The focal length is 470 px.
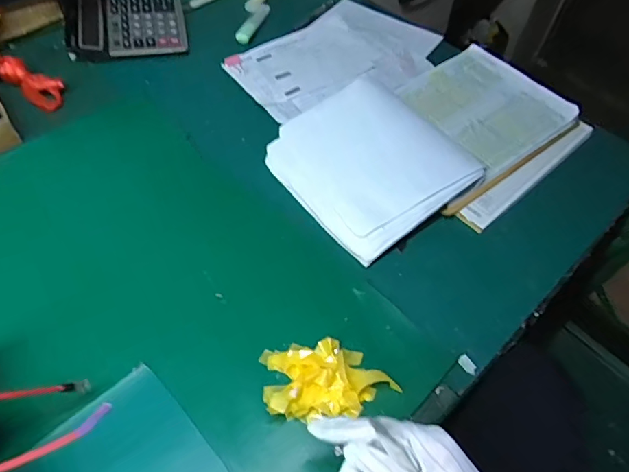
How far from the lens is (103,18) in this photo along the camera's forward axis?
0.785 m

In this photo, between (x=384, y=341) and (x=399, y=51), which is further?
(x=399, y=51)

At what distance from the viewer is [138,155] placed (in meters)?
0.655

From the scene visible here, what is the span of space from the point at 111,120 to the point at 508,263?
0.587 m

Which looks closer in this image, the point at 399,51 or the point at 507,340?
the point at 507,340

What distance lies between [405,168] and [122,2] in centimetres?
60.4

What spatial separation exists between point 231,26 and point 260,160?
0.330 meters

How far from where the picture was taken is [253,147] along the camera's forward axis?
25.88 inches

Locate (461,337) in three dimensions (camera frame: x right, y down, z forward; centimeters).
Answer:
(15.8, 10.9, 50.3)

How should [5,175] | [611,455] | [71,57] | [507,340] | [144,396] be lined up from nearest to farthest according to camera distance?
1. [144,396]
2. [507,340]
3. [5,175]
4. [71,57]
5. [611,455]

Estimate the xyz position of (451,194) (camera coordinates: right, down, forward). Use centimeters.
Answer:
(16.9, -5.1, 58.0)

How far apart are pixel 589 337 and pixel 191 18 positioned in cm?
105.7

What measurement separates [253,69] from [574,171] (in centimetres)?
51.9

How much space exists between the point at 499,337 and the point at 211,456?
32.8 centimetres

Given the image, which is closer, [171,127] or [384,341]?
[384,341]

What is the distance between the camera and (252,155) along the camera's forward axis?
65.0 cm

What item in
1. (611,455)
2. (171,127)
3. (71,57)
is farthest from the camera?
(611,455)

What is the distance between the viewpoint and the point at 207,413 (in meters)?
0.457

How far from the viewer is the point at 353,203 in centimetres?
58.1

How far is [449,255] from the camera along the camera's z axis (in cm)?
56.5

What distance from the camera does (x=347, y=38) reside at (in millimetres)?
822

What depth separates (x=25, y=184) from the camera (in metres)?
0.607

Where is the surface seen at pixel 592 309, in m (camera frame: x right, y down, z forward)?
(0.576, 0.153, 0.972)
